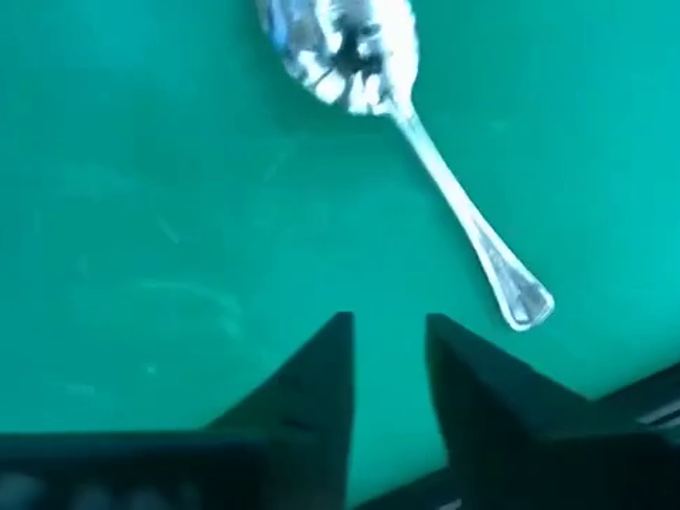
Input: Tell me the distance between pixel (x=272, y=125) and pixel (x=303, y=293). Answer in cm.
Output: approx. 6.5 cm
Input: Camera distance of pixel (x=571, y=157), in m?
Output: approx. 0.172 m
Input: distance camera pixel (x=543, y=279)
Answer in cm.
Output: approx. 19.6 cm
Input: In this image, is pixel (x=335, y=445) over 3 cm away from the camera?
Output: yes
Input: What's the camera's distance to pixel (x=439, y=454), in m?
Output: approx. 0.236 m
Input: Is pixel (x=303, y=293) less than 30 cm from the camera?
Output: yes
